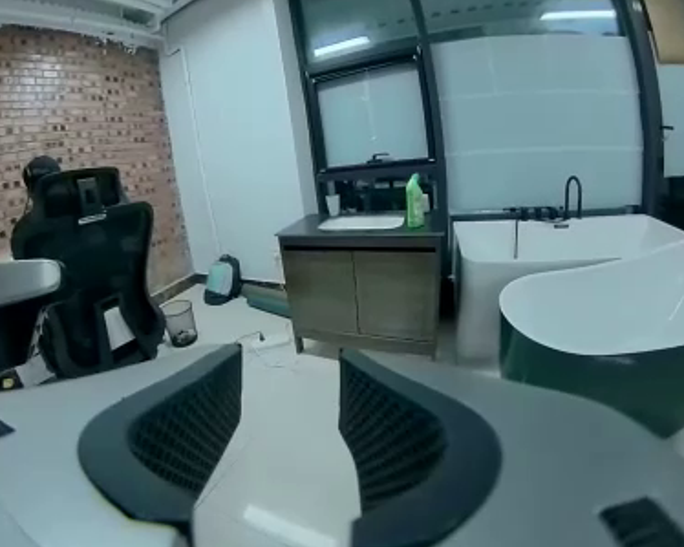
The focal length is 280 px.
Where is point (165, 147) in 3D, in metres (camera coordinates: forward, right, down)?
(2.011, -1.610, -1.120)

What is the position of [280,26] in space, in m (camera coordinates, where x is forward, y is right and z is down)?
(1.413, -0.373, -1.718)

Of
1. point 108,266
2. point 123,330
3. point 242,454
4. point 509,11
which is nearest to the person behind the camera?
point 108,266

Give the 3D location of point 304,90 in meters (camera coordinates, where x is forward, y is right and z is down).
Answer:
(1.780, -0.249, -1.380)

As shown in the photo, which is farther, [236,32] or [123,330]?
[236,32]

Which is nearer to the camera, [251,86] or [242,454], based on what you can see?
[242,454]

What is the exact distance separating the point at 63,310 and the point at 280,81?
1806 millimetres

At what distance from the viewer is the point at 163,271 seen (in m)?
2.22

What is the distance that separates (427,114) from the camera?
5.541 ft

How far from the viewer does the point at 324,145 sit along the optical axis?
2.00 m

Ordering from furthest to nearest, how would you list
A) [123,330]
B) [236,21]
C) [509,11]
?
[236,21] → [509,11] → [123,330]

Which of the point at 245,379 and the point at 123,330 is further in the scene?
the point at 245,379

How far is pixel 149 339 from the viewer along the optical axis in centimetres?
94.6

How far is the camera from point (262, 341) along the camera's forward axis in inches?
67.44

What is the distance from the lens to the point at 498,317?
4.376 ft

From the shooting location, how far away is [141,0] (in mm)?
1087

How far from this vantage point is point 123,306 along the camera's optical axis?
32.78 inches

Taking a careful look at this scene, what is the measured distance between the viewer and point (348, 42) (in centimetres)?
162.8

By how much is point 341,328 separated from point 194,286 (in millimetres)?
1800

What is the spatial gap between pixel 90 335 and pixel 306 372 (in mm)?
1040

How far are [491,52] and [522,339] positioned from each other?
1.79 metres

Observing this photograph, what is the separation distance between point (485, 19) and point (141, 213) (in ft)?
7.72

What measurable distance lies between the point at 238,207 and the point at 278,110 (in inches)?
33.64
